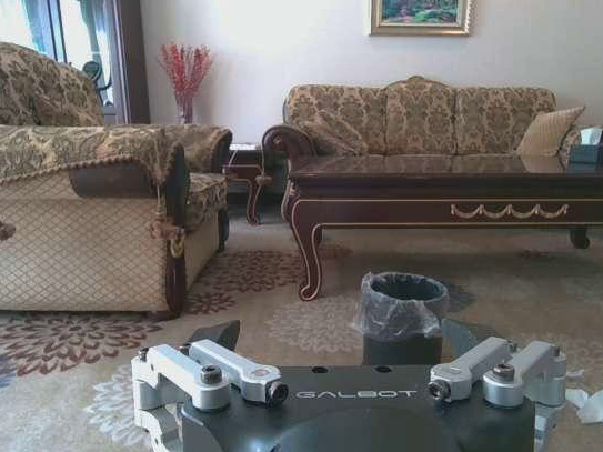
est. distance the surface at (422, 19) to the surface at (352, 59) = 62 centimeters
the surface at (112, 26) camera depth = 307 centimeters
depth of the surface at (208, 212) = 180 centimeters
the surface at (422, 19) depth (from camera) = 337 centimeters
